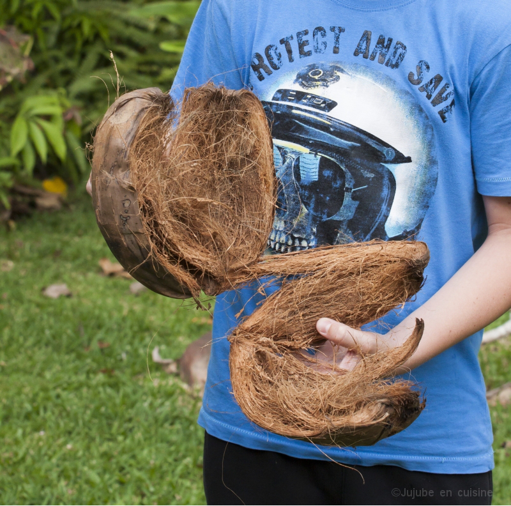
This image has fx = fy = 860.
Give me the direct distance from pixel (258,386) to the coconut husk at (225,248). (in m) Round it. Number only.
0.15
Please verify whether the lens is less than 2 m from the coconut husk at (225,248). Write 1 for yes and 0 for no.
1
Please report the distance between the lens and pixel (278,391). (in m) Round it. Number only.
0.87
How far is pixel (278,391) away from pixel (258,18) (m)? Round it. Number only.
0.41
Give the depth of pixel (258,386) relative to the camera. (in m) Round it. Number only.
0.88
